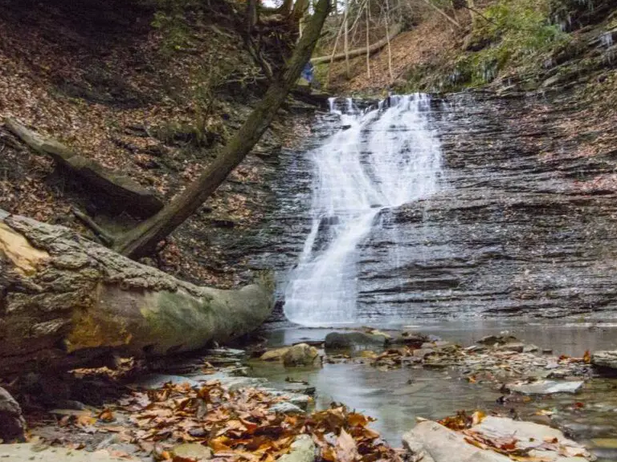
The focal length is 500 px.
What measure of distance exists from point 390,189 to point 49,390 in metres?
12.1

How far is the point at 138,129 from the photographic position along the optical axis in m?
12.7

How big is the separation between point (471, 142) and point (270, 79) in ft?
32.4

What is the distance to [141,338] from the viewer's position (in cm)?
437

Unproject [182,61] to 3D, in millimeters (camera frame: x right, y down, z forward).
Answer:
(-3943, -5366, 16220)

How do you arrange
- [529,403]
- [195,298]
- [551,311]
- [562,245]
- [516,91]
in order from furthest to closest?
1. [516,91]
2. [562,245]
3. [551,311]
4. [195,298]
5. [529,403]

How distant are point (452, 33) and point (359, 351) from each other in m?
23.0

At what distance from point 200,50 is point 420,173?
848 cm

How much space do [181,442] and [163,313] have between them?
2.03 meters

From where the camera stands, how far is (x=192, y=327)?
211 inches

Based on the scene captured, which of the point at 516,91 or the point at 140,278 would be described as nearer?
the point at 140,278

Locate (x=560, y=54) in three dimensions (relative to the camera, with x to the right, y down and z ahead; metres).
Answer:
(8.86, -6.23, 17.02)

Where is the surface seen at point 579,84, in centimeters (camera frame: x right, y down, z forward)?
(889, -481, 1580)

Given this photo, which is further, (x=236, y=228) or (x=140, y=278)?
(x=236, y=228)

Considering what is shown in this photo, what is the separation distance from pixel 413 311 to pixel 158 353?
19.1 feet

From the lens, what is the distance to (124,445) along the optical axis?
272cm

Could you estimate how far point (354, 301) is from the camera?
33.4 feet

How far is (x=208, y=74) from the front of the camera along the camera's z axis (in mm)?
16158

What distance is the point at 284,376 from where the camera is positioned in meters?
4.99

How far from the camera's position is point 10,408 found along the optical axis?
2836 millimetres

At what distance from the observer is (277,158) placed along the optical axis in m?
15.7

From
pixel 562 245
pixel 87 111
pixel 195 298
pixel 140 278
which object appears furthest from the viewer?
pixel 87 111

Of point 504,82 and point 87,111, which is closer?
point 87,111
